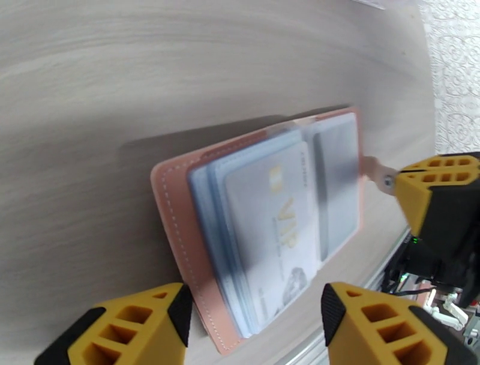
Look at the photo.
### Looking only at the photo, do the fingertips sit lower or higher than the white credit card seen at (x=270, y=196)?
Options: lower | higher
lower

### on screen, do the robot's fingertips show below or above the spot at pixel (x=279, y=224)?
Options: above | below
below

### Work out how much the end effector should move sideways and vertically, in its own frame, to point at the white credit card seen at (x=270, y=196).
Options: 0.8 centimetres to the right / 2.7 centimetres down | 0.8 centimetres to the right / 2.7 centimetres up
0.8 centimetres to the right / 2.7 centimetres up

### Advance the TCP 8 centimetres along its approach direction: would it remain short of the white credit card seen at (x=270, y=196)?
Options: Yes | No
No

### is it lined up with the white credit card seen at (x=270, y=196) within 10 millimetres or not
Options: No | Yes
No

